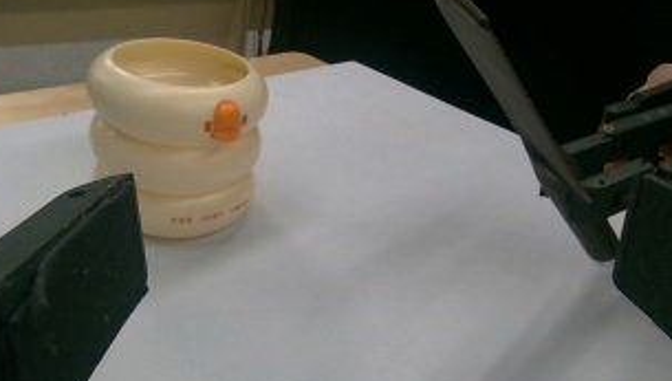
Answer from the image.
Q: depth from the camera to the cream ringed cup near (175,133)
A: 25 cm from the camera.
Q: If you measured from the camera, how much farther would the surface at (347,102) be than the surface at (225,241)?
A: I'd say 23 cm.
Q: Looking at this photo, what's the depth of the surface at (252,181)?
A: Depth: 32 cm.
